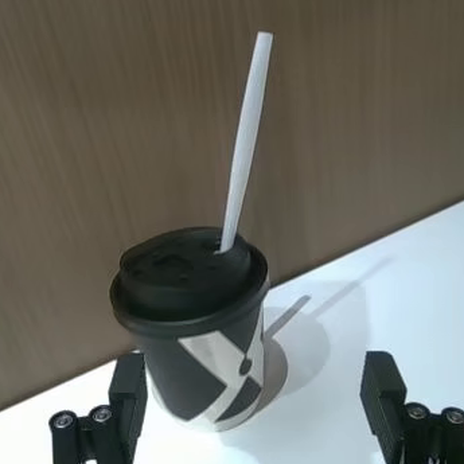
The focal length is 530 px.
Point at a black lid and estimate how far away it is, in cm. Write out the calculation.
Position in the image: (172, 279)
Edge pixels: (112, 289), (252, 261)
Size in the image = √((252 − 112)² + (289 − 261)²) = 143 px
Physical size ≈ 7.6 cm
Depth = focal length × physical size / size in the image = 530 × 7.6 / 143 = 28.2 cm
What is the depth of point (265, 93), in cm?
36.0
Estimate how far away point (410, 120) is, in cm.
43.3
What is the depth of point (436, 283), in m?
0.401
